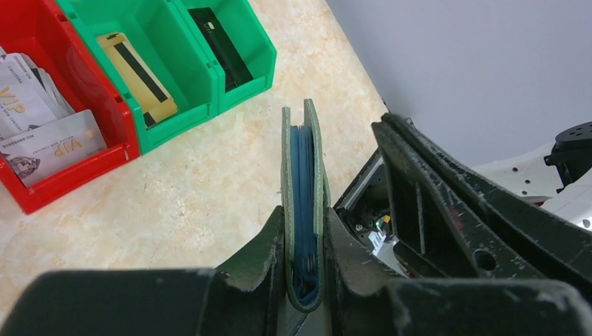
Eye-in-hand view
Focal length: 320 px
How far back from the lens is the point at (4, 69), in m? About 0.320m.
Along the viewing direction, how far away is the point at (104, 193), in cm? About 37.2cm.
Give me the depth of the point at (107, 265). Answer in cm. About 35.9cm.
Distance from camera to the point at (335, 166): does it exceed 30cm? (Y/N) Y.
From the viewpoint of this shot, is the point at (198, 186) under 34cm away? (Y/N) N.
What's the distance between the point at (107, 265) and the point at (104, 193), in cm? About 8.1cm.
